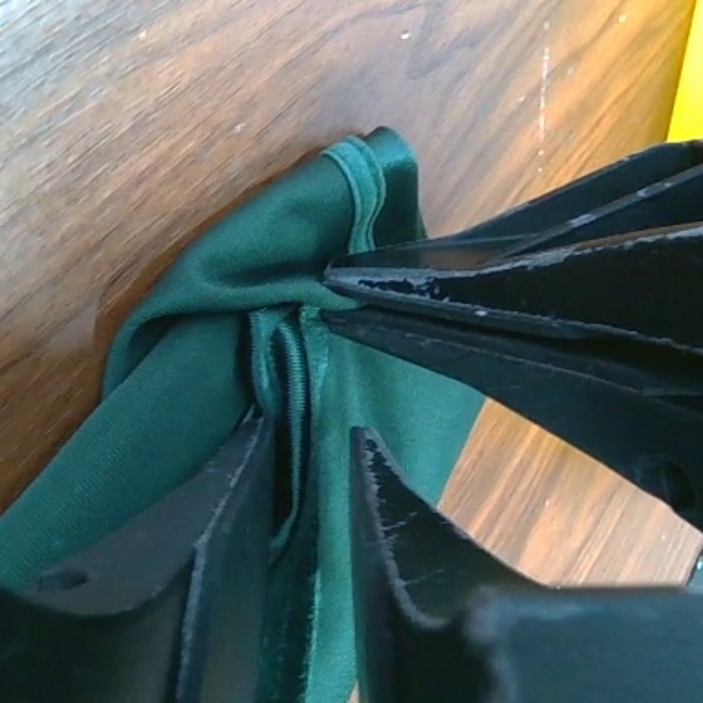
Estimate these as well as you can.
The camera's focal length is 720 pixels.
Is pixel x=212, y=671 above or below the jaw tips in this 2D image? below
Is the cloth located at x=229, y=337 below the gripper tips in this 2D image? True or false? false
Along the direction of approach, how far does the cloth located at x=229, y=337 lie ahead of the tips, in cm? about 1 cm
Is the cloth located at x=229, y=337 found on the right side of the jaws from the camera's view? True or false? false
